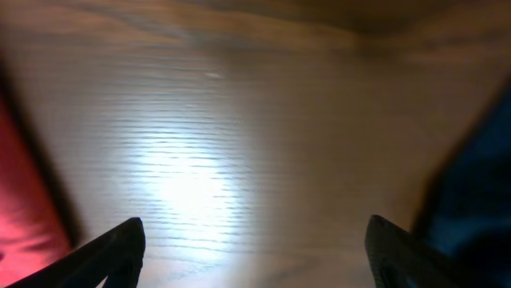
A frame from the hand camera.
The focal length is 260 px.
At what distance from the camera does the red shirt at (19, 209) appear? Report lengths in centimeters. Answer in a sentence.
The camera sees the red shirt at (19, 209) at a depth of 17.6 cm.
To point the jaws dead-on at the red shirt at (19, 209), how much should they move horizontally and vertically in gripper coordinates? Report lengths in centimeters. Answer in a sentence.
To line the gripper up with the red shirt at (19, 209) in its own frame, it should move 16.0 cm to the left and 4.3 cm down.
